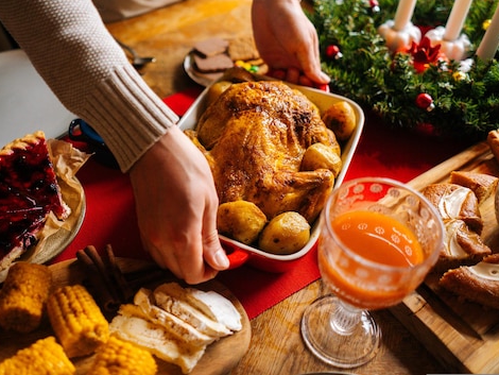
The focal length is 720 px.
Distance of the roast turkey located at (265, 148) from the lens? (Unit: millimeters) about 941 millimeters
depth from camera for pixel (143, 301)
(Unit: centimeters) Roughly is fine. about 81 centimeters
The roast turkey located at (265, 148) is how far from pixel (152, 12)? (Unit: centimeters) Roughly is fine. about 53 centimeters
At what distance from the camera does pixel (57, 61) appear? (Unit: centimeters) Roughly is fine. about 87 centimeters
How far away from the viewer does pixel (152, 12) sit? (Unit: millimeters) about 1369 millimeters
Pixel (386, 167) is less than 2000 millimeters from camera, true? yes
